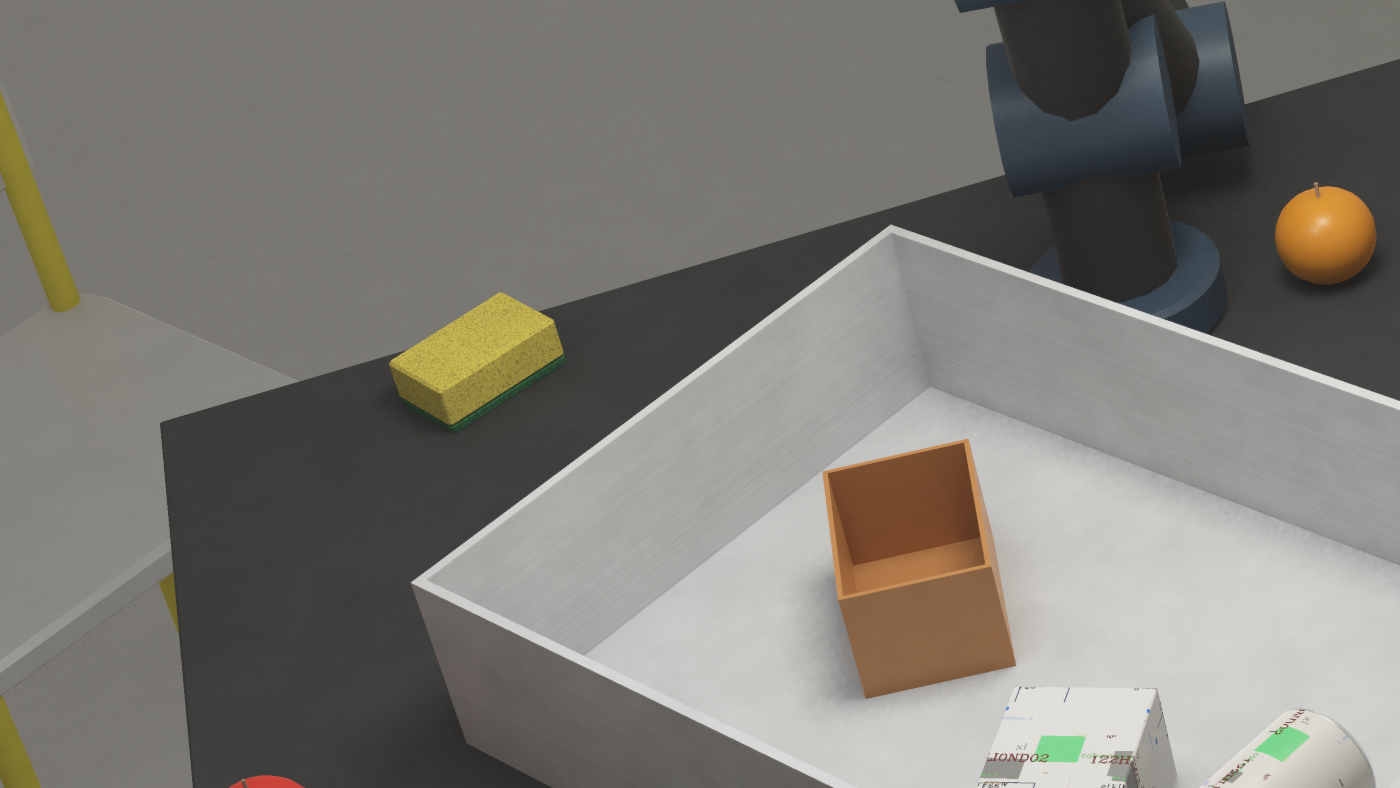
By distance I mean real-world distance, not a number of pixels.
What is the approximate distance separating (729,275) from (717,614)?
14.78 inches

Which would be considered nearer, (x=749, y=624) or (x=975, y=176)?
(x=749, y=624)

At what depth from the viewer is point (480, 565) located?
95.40 inches

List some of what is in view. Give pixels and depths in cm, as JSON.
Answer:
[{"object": "sponge", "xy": [477, 362], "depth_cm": 273.4}]

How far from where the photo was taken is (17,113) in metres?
5.182

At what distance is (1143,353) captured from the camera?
8.059 ft

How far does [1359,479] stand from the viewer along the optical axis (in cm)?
237.0

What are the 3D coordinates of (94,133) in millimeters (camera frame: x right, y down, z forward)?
(-730, -314, 5091)

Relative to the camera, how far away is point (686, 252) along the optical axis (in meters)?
4.544

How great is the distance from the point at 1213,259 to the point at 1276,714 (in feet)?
1.357

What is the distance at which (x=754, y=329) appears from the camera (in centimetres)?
252.9

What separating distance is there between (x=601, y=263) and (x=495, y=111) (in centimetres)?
40.3

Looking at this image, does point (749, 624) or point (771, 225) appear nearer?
point (749, 624)

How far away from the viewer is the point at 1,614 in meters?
3.448

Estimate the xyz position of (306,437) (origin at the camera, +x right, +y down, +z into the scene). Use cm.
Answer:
(-25.9, 2.9, 277.6)

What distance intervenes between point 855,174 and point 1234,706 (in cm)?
231.2

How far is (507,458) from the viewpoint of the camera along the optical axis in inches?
106.24

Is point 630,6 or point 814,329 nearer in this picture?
point 814,329
